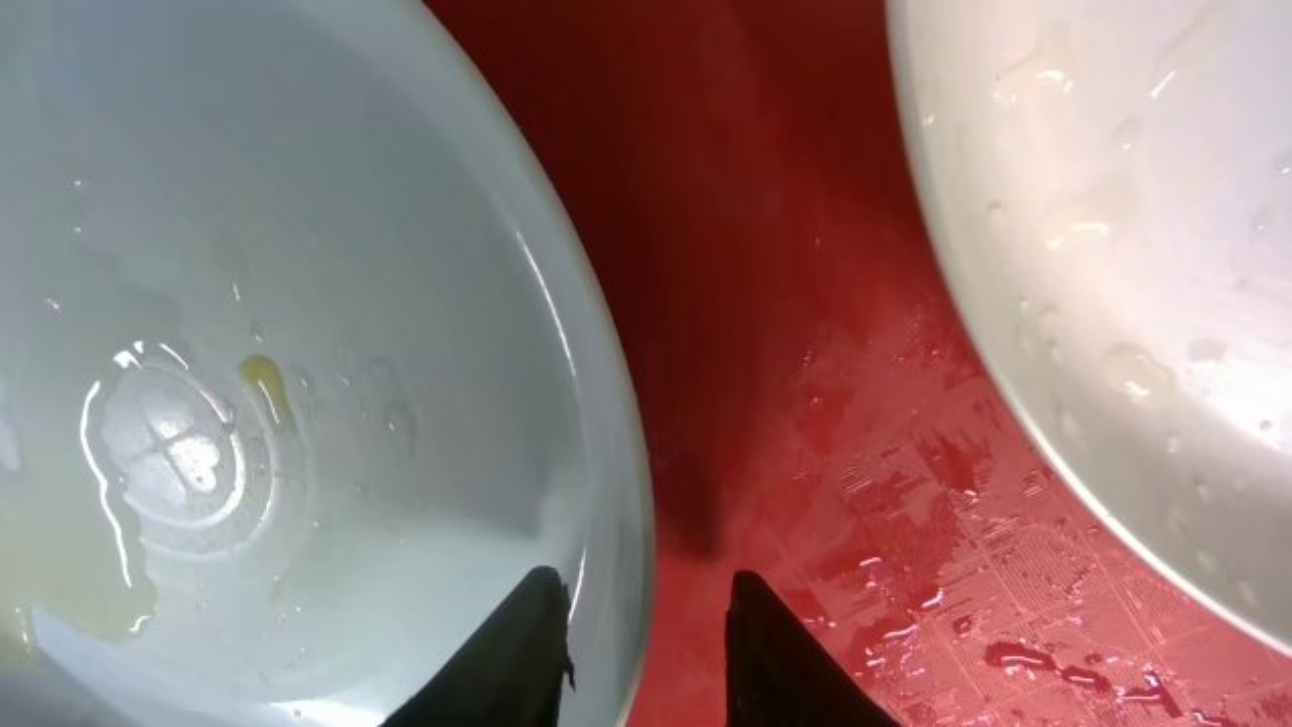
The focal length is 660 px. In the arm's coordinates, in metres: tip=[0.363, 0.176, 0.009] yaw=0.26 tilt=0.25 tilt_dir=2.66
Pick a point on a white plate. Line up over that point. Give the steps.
White plate: at (319, 433)
Going straight down, the gripper lands at: (652, 560)
Offset right in the image ≈ -0.059 m
Offset up in the image ≈ 0.017 m
Image right, in the arm's axes = (cos(yaw), sin(yaw)) = (cos(0.26), sin(0.26)) = (0.966, 0.257)
Image up, in the arm's axes = (-sin(yaw), cos(yaw)) = (-0.257, 0.966)
Move = offset right × image right + offset up × image up = -0.059 × (0.966, 0.257) + 0.017 × (-0.257, 0.966) = (-0.061, 0.001) m
Goal = tip + move = (0.363, 0.176) + (-0.061, 0.001) = (0.302, 0.177) m
Distance to move = √((-0.061)² + 0.001²) = 0.061 m
Lined up before the move (within 0.02 m)? 0.061 ≥ 0.02, so no
